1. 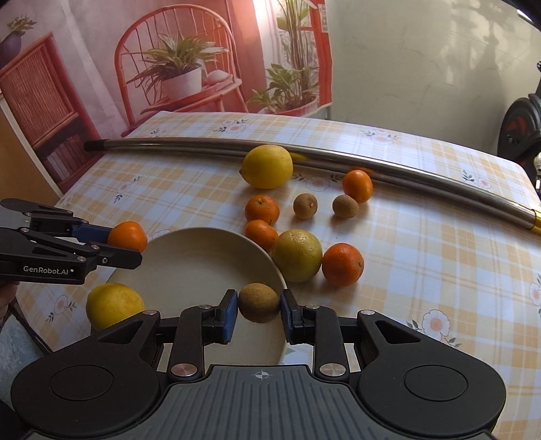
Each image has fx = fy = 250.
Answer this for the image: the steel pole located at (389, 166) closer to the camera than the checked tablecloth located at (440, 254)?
no
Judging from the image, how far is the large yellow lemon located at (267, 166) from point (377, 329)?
around 24.5 cm
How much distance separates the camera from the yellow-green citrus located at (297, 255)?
around 21.0 cm
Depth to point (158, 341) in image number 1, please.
around 8.2 cm
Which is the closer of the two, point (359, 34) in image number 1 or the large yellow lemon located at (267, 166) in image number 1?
the large yellow lemon located at (267, 166) in image number 1
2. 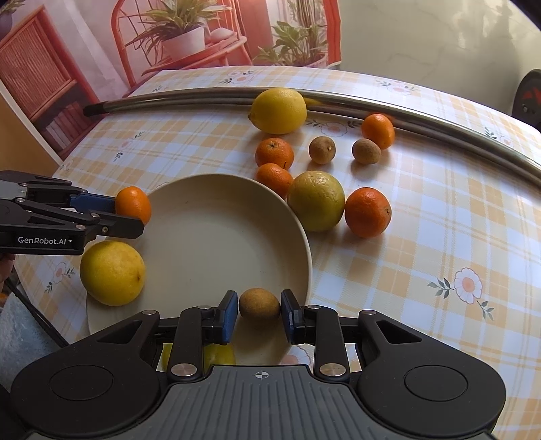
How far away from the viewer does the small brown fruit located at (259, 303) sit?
around 13.4 cm
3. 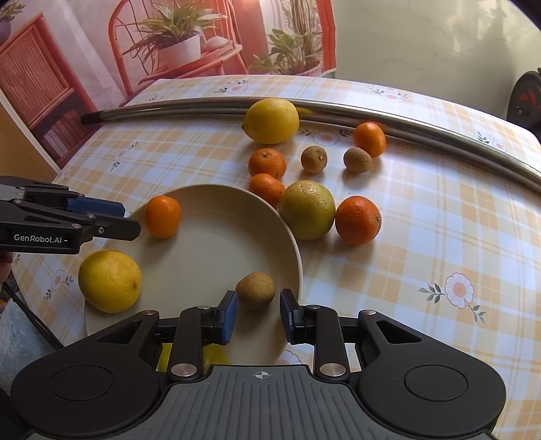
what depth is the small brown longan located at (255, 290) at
around 15.6 cm
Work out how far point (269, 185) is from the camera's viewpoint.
around 21.5 cm
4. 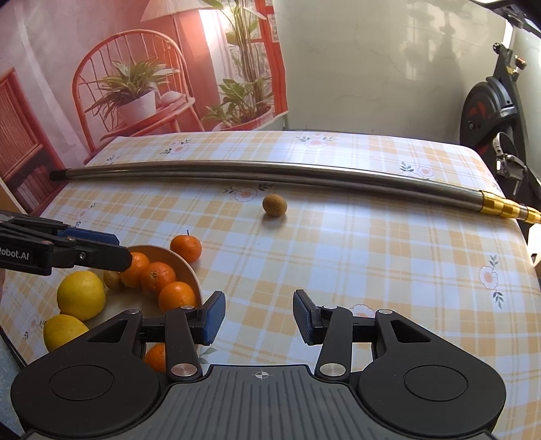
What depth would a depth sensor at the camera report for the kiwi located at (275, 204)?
around 29.3 cm
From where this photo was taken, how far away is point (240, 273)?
around 26.2 cm
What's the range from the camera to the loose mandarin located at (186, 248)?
around 26.0 cm
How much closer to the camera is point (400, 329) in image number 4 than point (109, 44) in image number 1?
39.1 cm
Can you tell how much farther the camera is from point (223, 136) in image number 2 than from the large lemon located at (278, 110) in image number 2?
around 5.8 cm
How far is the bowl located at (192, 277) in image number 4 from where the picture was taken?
around 23.4 cm
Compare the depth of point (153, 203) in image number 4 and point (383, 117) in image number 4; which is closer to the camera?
point (153, 203) in image number 4
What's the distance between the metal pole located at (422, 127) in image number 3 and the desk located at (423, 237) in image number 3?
around 13.7 cm
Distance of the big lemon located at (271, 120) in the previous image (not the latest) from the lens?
around 25.3 cm
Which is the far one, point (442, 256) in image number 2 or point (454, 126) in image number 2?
point (454, 126) in image number 2
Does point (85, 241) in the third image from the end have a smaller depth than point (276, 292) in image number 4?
yes
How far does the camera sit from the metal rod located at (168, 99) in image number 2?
around 37.0 cm
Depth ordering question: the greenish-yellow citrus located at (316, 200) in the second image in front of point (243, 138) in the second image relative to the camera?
yes
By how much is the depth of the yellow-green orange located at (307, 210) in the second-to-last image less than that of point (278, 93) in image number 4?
89.9 cm
